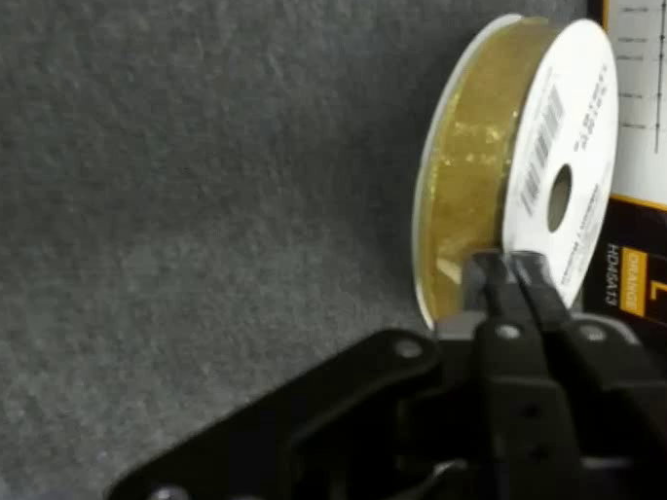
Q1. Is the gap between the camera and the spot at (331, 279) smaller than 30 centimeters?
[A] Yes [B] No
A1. [A]

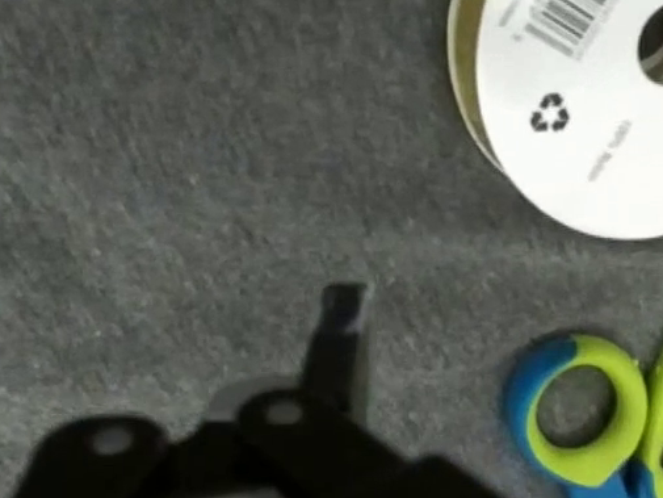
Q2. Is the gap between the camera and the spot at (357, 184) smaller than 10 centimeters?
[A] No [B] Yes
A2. [A]

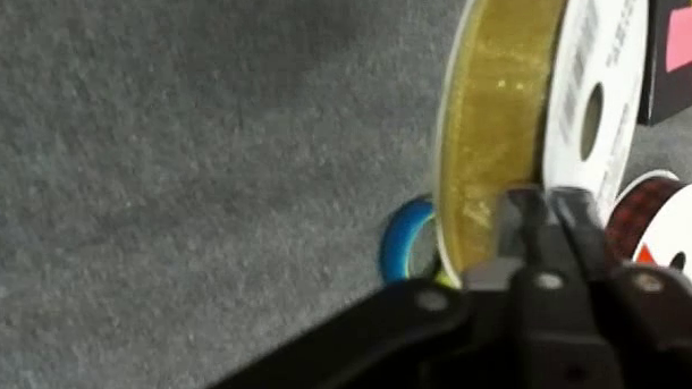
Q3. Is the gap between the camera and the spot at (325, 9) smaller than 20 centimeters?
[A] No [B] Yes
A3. [A]

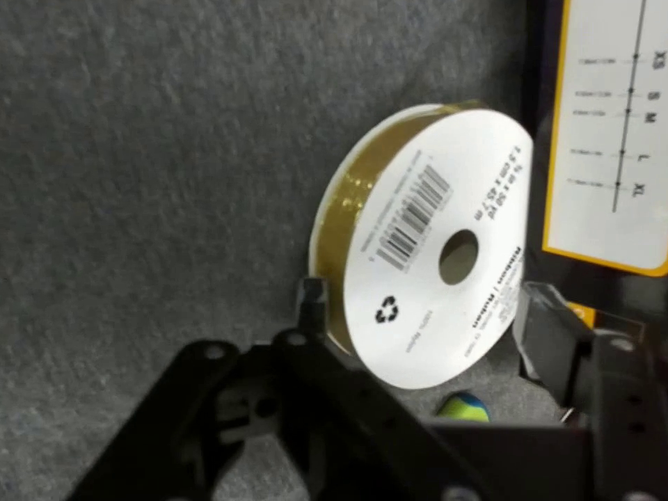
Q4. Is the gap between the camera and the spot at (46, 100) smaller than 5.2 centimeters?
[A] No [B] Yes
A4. [A]

